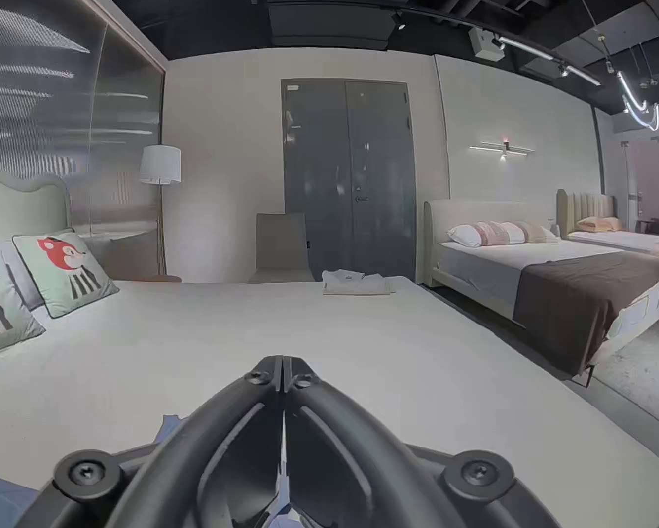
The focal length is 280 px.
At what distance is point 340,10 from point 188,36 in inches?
74.93

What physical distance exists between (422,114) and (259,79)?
1.893m

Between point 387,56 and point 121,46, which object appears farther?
point 387,56

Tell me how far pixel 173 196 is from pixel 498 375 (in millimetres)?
3097

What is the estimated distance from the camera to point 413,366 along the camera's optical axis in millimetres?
616

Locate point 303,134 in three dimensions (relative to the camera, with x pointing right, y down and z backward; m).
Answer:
(-0.249, -1.356, -2.732)

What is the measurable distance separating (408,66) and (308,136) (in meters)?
1.535

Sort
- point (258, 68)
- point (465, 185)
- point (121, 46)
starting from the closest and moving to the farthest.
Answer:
point (121, 46)
point (258, 68)
point (465, 185)

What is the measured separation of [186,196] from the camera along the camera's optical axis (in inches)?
104.83

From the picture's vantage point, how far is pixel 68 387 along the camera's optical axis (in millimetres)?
388

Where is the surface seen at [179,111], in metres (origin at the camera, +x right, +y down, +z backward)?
(-1.630, -1.678, -2.489)

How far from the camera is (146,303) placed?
97.7 centimetres

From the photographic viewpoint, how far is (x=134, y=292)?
1.092 meters

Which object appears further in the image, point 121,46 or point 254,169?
point 254,169

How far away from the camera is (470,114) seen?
2876mm

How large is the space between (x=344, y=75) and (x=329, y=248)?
76.36 inches

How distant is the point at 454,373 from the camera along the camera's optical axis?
575mm

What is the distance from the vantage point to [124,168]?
1.892m

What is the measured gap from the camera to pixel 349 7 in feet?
6.119

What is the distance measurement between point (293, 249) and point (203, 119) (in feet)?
6.168

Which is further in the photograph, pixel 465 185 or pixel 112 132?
pixel 465 185

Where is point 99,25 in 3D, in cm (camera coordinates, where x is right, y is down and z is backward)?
(-173.6, -184.5, -110.0)

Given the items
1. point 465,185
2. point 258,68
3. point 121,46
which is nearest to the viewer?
point 121,46
